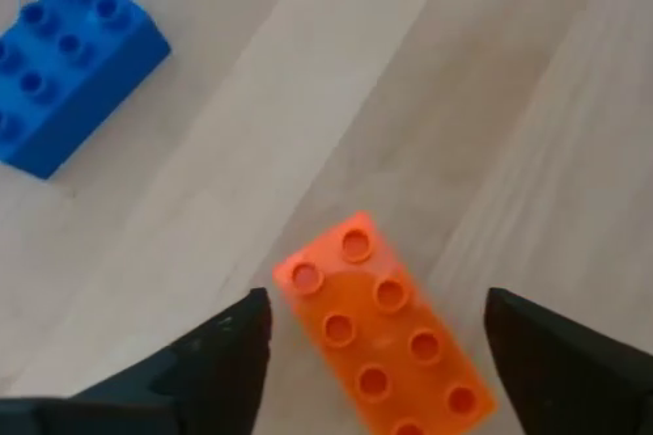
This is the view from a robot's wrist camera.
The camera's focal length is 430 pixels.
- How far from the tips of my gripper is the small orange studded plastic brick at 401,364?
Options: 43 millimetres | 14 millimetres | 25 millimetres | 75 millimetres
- 14 millimetres
